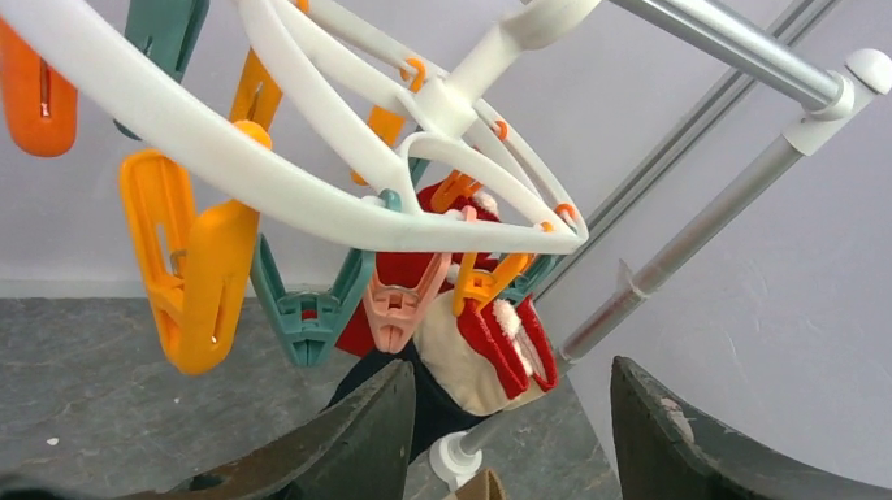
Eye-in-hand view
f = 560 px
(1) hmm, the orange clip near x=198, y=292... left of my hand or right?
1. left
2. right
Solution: 1
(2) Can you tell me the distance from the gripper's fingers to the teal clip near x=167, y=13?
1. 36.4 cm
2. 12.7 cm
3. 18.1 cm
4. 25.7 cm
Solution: 3
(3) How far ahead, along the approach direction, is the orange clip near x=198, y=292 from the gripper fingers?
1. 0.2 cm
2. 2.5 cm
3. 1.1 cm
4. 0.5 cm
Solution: 2
